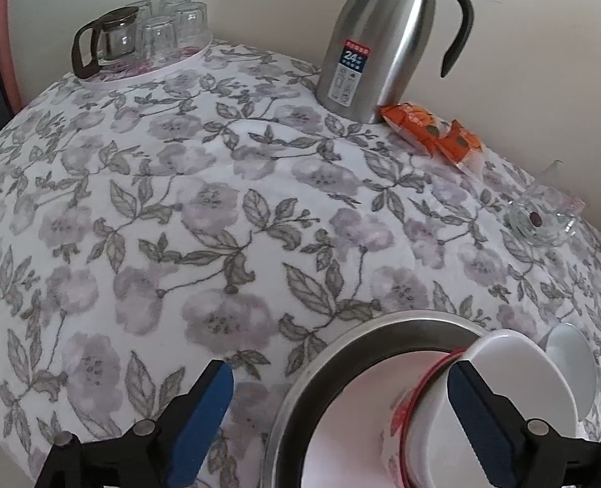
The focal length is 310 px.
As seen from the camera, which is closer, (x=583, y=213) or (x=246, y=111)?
(x=246, y=111)

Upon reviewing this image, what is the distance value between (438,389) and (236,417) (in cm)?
15.5

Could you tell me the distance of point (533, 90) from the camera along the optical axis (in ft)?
1.24

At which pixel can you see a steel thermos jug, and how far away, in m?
(385,34), 0.312 m

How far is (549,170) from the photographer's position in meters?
0.31

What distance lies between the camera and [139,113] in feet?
1.21

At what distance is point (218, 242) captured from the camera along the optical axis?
0.28m

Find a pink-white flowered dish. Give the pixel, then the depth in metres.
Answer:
(354, 443), 0.163 metres

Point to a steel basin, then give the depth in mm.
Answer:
[289,418], 156 mm

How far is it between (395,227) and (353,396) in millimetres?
204

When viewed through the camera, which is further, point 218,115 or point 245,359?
point 218,115

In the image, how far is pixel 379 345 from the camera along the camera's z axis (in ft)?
0.62

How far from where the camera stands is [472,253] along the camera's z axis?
1.076 ft

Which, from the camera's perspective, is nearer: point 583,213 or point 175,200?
point 175,200

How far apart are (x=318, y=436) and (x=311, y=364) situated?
1.71 inches

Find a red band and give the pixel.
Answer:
[401, 448]

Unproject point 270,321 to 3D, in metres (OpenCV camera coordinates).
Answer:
(-0.025, 0.063, 0.251)

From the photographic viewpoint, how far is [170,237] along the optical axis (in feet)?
0.91

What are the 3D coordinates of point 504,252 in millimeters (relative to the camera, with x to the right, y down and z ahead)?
(261, 4, 340)

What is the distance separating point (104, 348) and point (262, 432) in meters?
0.15

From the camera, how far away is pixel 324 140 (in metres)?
0.37
